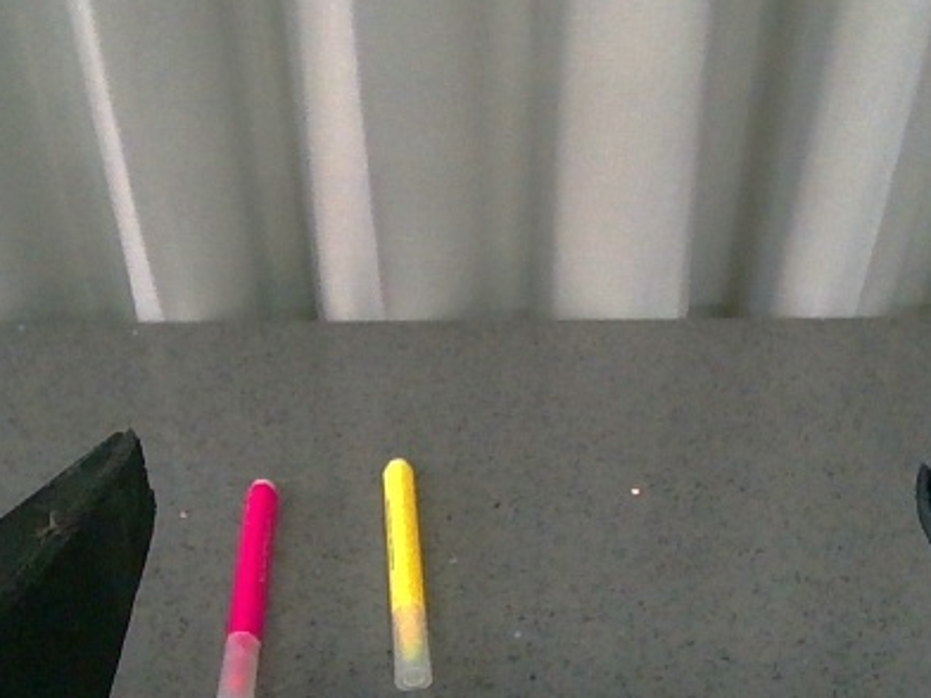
**In the image from the wrist camera, what shift lines the gripper up on the pink pen, in cm?**
Depth aside, aligning with the pink pen needs a move of 10.0 centimeters left and 28.3 centimeters down.

**How much approach distance remains between the fingertips and the pink pen, in cm?**
The forward offset of the pink pen from the gripper's fingertips along the tool axis is 22.9 centimeters.

